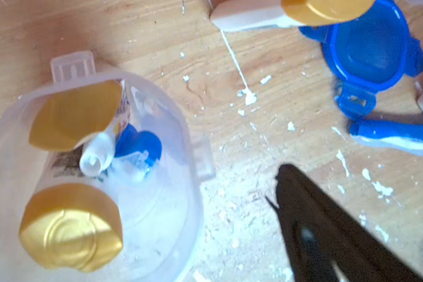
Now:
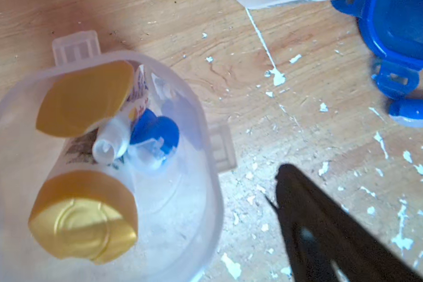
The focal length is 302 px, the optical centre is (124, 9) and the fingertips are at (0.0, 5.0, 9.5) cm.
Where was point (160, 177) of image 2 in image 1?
[141, 190]
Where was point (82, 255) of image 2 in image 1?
[70, 265]
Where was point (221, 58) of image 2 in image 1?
[197, 77]
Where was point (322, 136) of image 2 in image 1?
[290, 154]
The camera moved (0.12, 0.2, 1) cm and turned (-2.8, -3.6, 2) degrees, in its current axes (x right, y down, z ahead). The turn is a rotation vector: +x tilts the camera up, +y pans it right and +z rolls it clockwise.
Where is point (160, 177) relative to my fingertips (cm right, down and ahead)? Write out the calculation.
Match in image 1: (141, 190)
Lens distortion: small
With the camera's turn undone = (141, 190) rotated by (2.8, 3.6, -2) degrees = (165, 171)
Parallax in y = 171 - 177 = -6 px, too small to triangulate
Estimated depth ~ 12.3 cm
Right of the camera ~ 1.5 cm
Down from the camera ~ 6.4 cm
Offset = (right, down, depth) - fingertips = (1.5, 6.4, 12.3) - (0.0, 5.0, 9.5) = (1.5, 1.4, 2.8) cm
Would closing now pinch that exact spot? no
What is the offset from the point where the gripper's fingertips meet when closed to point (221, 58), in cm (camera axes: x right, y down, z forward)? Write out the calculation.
Match in image 1: (197, 77)
Lens distortion: small
With the camera's turn undone = (197, 77) rotated by (2.8, 3.6, -2) degrees = (219, 60)
Parallax in x = 219 - 221 = -2 px, too small to triangulate
Estimated depth ~ 24.2 cm
Right of the camera ~ 7.7 cm
Down from the camera ~ 3.6 cm
Offset = (right, down, depth) - fingertips = (7.7, 3.6, 24.2) - (0.0, 5.0, 9.5) = (7.7, -1.4, 14.7) cm
Would closing now pinch that exact spot? no
